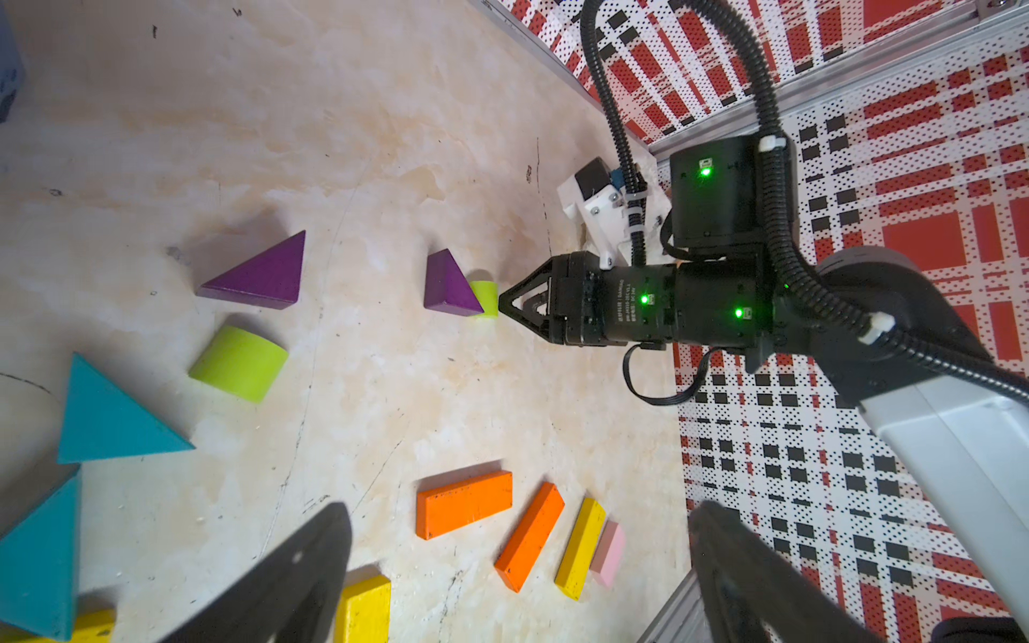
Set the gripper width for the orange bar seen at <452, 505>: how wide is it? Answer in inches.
1.3
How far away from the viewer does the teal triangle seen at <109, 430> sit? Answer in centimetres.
14.8
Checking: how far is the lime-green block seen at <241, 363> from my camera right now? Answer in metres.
0.194
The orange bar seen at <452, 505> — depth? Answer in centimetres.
28.1
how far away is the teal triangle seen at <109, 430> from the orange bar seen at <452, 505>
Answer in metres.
0.200
